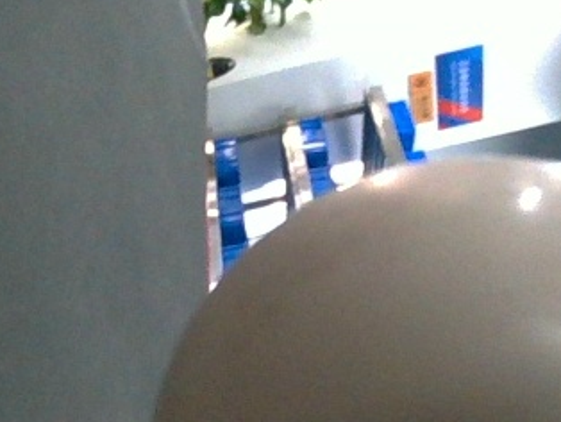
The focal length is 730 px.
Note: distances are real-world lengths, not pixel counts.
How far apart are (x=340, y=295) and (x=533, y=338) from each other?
21 mm

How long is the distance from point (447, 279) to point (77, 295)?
0.431m

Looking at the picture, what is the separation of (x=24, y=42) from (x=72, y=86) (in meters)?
0.089

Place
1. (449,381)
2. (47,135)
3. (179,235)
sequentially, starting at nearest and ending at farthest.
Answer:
(449,381) → (47,135) → (179,235)

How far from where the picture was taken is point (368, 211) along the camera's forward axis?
9.0cm

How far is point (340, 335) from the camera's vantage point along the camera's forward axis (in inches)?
3.14

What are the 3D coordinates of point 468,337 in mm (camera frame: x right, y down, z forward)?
(19, 13, 76)

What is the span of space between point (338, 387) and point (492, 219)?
0.087 feet

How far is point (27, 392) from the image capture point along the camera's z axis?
36.8 centimetres

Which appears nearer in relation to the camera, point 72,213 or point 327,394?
point 327,394

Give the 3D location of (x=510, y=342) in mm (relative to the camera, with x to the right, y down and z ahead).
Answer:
(23, 14, 75)

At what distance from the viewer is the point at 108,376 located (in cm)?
50.1

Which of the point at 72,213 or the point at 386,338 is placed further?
the point at 72,213

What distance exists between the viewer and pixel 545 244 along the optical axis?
0.082 metres

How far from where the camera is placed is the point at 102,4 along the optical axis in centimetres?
74.2

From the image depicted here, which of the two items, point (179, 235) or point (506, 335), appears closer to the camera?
point (506, 335)

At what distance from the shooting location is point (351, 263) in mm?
84

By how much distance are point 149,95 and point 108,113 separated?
202 millimetres

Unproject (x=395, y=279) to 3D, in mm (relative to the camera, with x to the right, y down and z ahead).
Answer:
(13, 8, 81)

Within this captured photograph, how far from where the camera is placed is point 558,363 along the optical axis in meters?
0.074

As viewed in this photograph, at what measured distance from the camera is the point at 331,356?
3.10 inches

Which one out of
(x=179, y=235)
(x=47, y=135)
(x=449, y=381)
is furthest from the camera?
(x=179, y=235)
